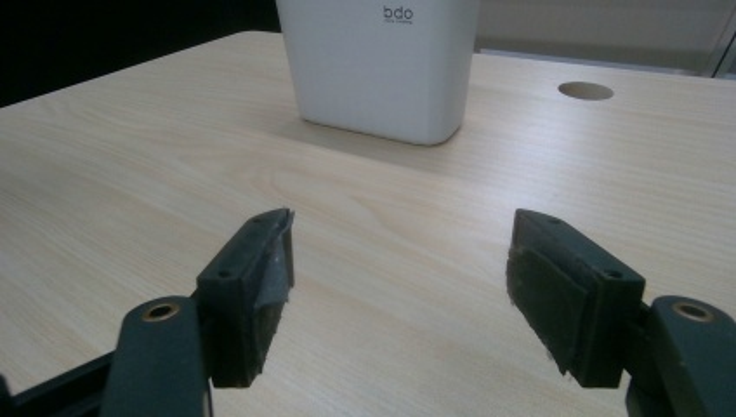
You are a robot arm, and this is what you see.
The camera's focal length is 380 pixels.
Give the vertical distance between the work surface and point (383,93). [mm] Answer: 40 millimeters.
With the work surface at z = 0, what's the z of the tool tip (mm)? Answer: 73 millimeters.
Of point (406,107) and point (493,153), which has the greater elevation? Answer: Point (406,107).
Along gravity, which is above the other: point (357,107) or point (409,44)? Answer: Point (409,44).
